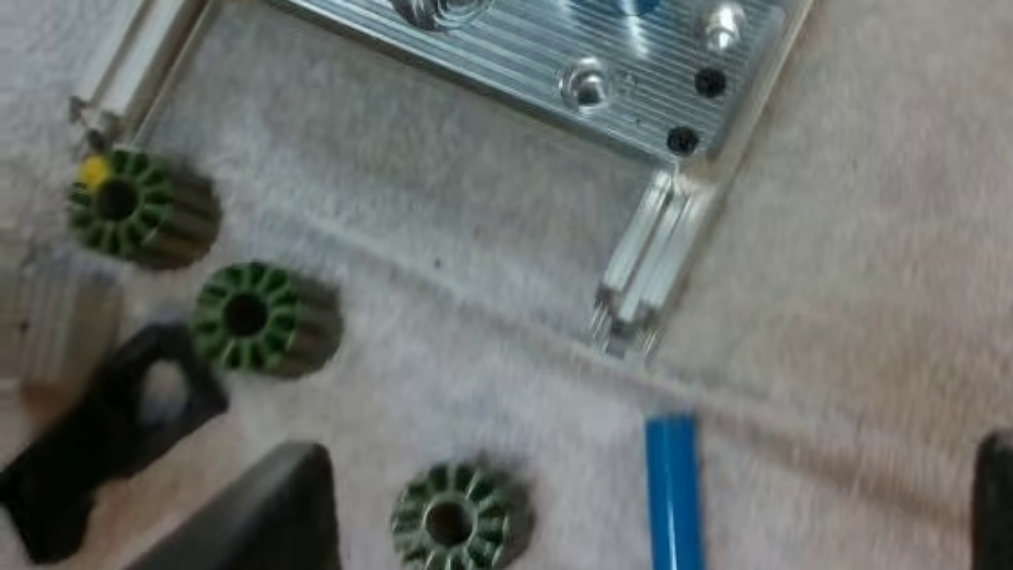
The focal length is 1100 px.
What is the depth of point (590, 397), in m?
0.40
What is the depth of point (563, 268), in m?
0.42
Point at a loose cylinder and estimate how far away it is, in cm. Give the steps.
Position in the image: (673, 507)
Opposite edges: (649, 513), (699, 510)
Apparent span = sqrt((699 - 649)**2 + (513 - 510)**2) = 50 px
Physical span ~ 1.8 cm
Distance from the camera = focal length * physical span / apparent span = 1100 * 1.8 / 50 = 39.6 cm
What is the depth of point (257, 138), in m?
0.44
